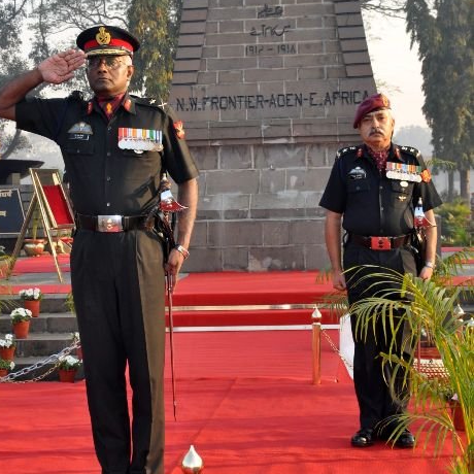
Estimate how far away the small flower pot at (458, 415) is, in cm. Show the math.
Edge pixels: (454, 399), (460, 432)
Physical span: about 19.3 cm
Span in pixels = sqrt((460 - 454)^2 + (432 - 399)^2) = 34 px
Focal length: about 970 px
Depth = focal length * physical span / span in pixels = 970 * 19.3 / 34 = 550.6 cm
